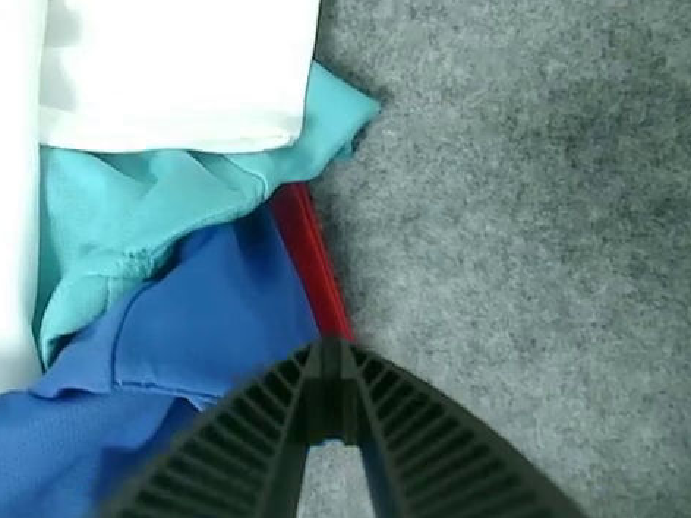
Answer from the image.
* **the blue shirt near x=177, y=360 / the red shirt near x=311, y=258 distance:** 80mm
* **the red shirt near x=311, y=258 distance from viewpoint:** 256mm
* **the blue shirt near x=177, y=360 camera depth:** 189mm
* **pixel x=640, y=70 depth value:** 238mm
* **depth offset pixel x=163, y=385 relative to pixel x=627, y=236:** -55mm
